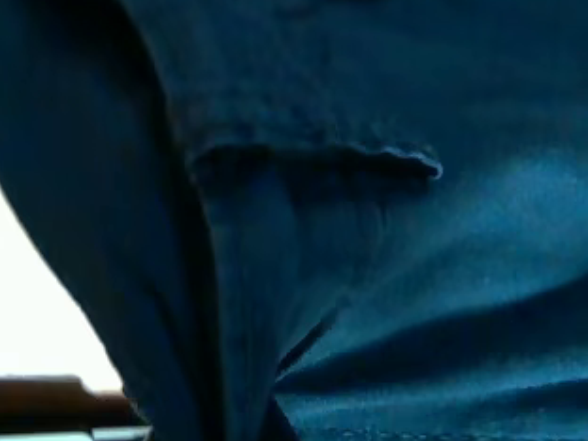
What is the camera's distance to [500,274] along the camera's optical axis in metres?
0.247

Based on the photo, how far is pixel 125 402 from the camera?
339 millimetres

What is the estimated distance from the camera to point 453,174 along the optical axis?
23.3cm

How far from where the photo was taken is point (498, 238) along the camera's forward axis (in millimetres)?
242

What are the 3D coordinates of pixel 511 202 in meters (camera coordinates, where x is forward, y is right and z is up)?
(0.237, 0.079, 0.007)

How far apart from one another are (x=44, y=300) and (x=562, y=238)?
0.238 meters

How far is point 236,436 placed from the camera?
80mm

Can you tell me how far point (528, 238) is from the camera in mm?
245

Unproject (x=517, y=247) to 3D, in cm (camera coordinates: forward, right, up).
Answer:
(24.5, 8.4, -1.0)

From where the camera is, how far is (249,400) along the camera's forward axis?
0.278ft

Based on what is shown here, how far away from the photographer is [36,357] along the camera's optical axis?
0.307 metres

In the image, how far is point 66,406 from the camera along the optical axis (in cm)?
32.3

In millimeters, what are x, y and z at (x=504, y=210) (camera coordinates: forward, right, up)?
(238, 77, 4)
